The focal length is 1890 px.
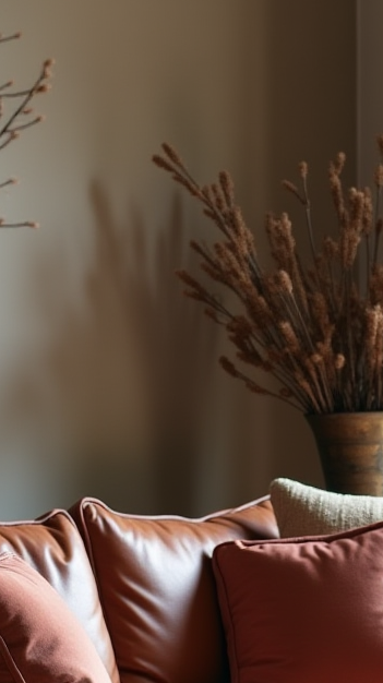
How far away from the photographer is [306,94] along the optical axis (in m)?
5.70

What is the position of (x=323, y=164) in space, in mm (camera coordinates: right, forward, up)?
(401, 5772, 536)

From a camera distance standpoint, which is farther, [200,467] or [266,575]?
[200,467]

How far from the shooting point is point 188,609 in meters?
4.16

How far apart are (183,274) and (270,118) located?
0.78 meters

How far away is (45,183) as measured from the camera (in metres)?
4.72

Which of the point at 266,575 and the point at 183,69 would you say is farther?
the point at 183,69

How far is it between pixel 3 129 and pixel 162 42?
2.65 ft

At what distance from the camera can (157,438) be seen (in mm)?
5051

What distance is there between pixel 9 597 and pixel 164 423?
1738mm

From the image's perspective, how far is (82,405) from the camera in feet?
15.8

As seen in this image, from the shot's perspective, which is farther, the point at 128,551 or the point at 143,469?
the point at 143,469

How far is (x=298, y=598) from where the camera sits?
161 inches

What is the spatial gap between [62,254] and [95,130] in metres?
0.35

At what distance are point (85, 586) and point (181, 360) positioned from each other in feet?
4.21

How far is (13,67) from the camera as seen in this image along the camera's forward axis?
4.63 metres

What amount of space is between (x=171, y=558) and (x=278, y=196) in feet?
5.51

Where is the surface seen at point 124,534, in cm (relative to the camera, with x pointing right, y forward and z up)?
(-15, 413, -42)

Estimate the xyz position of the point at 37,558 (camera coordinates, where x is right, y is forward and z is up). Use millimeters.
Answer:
(-317, 3888, -446)

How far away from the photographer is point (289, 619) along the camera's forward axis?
407 centimetres

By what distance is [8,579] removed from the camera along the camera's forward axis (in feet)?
11.2
